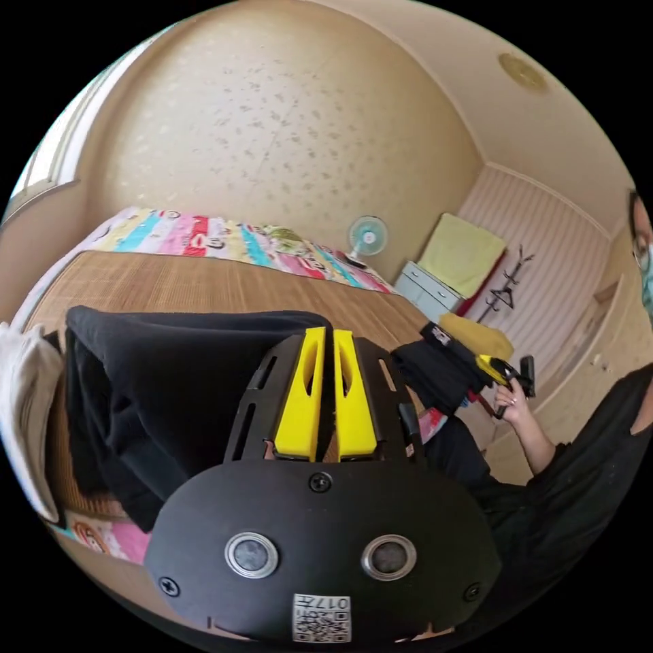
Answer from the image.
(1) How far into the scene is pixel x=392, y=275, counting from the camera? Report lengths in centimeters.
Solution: Around 332.8 cm
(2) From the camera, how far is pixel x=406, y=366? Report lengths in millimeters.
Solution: Around 869 mm
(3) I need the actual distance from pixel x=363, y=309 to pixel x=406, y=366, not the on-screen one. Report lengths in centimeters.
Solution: Around 53.3 cm
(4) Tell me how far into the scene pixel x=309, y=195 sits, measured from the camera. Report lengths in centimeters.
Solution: Around 178.1 cm
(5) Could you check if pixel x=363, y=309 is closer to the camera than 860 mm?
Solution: No
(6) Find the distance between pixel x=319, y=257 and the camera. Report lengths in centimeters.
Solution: Around 183.1 cm
